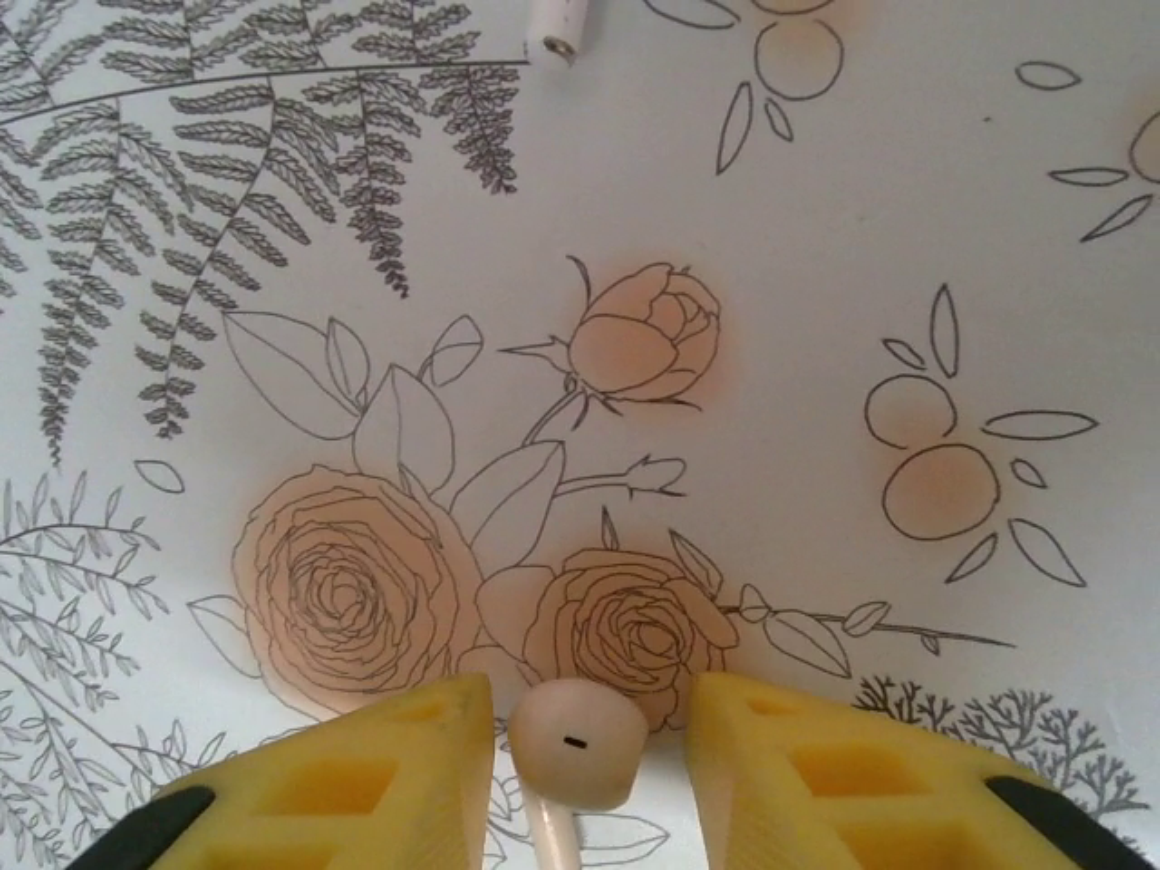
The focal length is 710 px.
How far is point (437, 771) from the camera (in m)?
0.07
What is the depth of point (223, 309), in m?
0.10
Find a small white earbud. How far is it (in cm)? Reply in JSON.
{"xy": [577, 734], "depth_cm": 8.6}
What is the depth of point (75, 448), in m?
0.11
